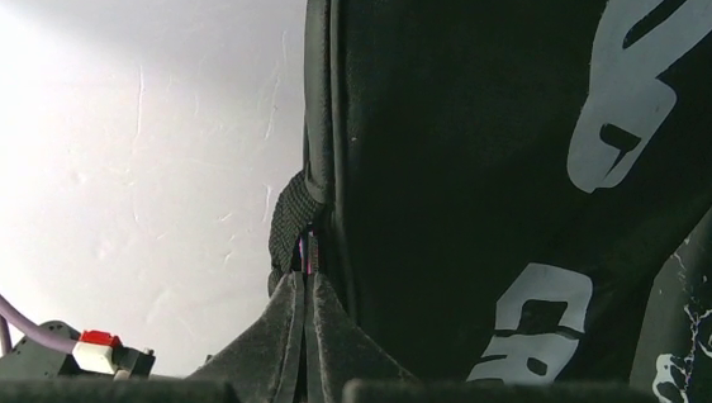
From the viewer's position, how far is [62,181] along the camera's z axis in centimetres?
75.4

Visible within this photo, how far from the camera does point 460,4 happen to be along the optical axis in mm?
175

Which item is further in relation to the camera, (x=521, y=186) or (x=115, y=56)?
(x=115, y=56)

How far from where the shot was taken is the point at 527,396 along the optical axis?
0.03m

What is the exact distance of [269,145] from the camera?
0.83 m

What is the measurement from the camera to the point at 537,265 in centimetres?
23.9

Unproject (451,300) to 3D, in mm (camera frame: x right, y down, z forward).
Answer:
(39, 42, 233)

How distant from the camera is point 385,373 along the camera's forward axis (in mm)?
82

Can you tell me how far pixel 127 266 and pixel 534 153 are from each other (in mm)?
722

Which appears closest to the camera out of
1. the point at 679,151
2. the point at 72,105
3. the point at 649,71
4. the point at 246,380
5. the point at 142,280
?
the point at 246,380

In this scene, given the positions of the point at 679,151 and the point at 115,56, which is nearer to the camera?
the point at 679,151

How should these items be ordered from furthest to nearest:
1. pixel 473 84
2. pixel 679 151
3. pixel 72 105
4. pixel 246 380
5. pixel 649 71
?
pixel 72 105
pixel 679 151
pixel 649 71
pixel 473 84
pixel 246 380

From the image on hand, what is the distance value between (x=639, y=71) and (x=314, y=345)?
0.572 feet

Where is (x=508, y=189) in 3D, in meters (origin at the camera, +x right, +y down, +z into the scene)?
(0.057, -0.004, 0.213)

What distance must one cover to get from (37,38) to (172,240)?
338mm

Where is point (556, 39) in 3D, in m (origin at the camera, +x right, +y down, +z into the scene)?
(0.067, -0.054, 0.191)

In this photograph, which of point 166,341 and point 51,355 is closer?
point 51,355

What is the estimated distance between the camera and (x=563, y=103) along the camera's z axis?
0.20 m

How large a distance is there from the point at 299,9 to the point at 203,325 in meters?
0.50

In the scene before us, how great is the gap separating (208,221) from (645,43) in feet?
2.30

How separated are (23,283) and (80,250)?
3.67 inches

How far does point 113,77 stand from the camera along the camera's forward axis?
758 mm

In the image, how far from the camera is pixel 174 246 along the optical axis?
31.80 inches
